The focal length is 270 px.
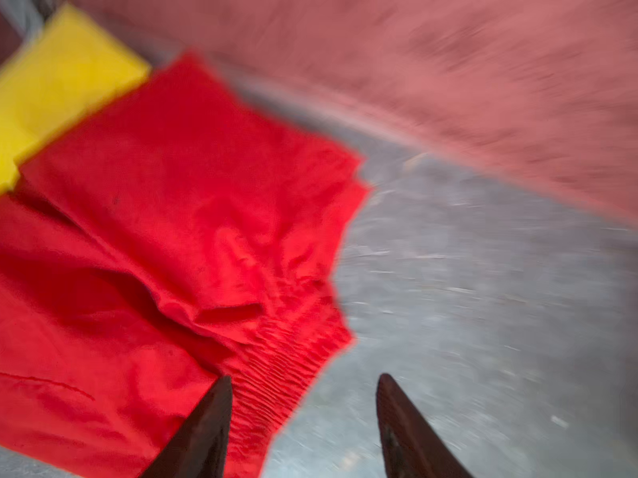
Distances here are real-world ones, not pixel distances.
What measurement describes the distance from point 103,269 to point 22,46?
0.314m

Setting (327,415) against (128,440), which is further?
(327,415)

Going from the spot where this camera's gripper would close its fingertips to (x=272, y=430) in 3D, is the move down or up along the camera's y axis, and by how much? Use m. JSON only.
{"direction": "down", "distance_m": 0.098}

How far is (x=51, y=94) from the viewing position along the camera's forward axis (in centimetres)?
21.1

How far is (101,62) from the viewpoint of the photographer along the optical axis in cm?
23.2

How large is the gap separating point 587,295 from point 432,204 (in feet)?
0.851

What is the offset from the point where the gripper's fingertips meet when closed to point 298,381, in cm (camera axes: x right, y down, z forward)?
(-1.4, 7.2, 15.3)

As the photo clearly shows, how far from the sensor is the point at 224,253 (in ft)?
0.727

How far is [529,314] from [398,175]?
0.785 feet

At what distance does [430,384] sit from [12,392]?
1.149 ft

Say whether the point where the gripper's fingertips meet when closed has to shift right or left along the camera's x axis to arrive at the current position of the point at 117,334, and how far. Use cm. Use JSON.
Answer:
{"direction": "left", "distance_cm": 12.1}

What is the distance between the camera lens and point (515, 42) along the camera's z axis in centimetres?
25.6

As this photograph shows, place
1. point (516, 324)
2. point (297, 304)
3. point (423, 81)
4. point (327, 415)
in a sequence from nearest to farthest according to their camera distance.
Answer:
point (297, 304)
point (327, 415)
point (423, 81)
point (516, 324)

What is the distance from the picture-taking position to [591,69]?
0.266m

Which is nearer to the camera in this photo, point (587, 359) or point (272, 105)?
point (272, 105)

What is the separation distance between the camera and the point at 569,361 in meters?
0.367

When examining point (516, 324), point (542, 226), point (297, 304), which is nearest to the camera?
point (297, 304)

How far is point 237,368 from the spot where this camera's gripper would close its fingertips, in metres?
0.141

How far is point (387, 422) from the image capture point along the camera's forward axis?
0.279 feet

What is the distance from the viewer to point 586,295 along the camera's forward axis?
399mm

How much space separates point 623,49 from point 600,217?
0.940 feet

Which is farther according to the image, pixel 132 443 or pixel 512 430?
pixel 512 430

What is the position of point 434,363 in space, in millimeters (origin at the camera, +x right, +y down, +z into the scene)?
(129, 131, 313)

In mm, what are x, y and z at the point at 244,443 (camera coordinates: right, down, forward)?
(-57, 146, 202)

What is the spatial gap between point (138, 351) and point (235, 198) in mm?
123

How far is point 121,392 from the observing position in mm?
162

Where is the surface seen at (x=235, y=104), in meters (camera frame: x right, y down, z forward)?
(-0.067, -0.100, 0.209)
